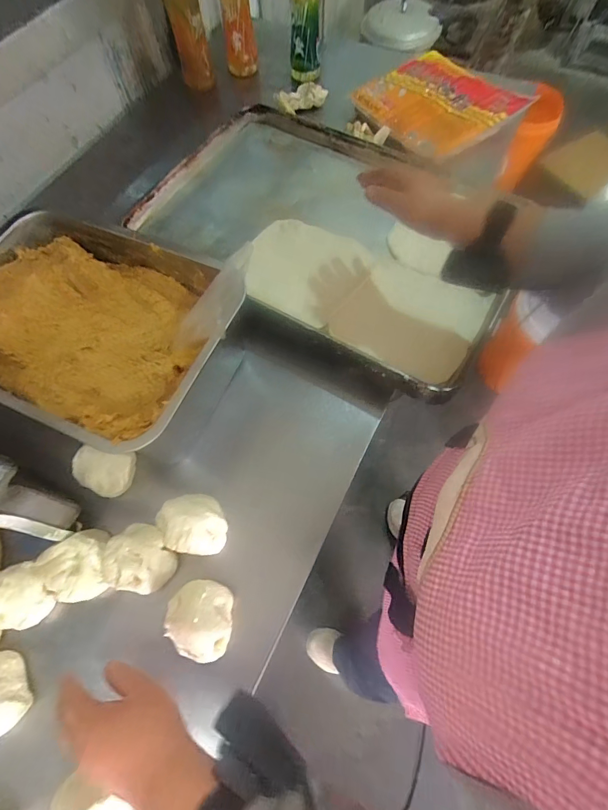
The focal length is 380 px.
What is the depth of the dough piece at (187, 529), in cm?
47.0
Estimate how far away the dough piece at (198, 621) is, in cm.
42.1
